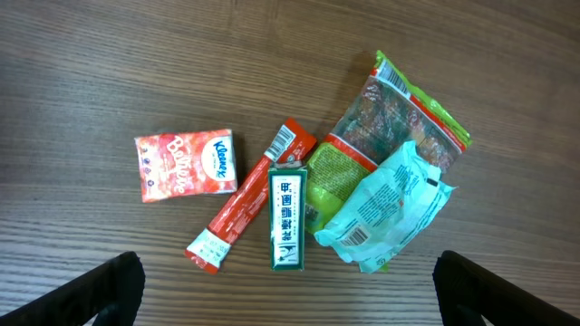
Query: how far is it the spot at pixel (x=438, y=232) to the spot at pixel (x=456, y=265)
Give it in mm. No need to be exact. Digits only.
Result: 273
Query: Estimate how far from the lens the spot at pixel (x=456, y=265) is. Give it in mm. No need to be exact. Digits only.
Result: 84
Query: distance from camera to the spot at pixel (x=270, y=14) (mm)? No need to be exact. Digits only.
Result: 262
Query: Please tell me whether the spot at pixel (x=126, y=171) or the spot at pixel (x=438, y=232) is farther from the camera.
Result: spot at pixel (x=438, y=232)
Query: Can you measure the spot at pixel (x=126, y=171) to the spot at pixel (x=558, y=118) (mm)? No need to be exact. Digits only.
Result: 478
Query: How far back from the lens is the spot at pixel (x=558, y=118) (mm)? No need to be exact. Digits only.
Result: 352
Query: Camera-to-spot at pixel (x=310, y=98) range (mm)? No need to be exact. Digits only.
Result: 277
Query: Give me the depth of the spot at pixel (x=178, y=167). Give it in mm. No need to be exact. Digits only.
Result: 225
